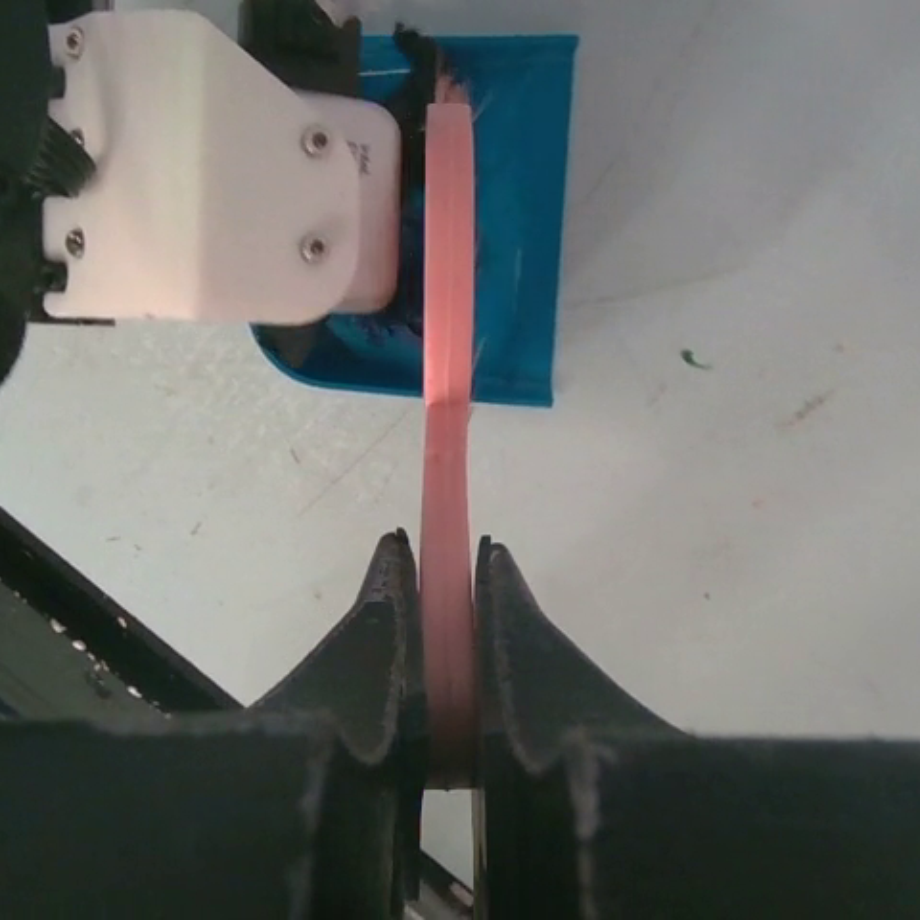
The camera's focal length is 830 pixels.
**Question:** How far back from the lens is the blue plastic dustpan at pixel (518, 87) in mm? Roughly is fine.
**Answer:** It's about 280 mm away.

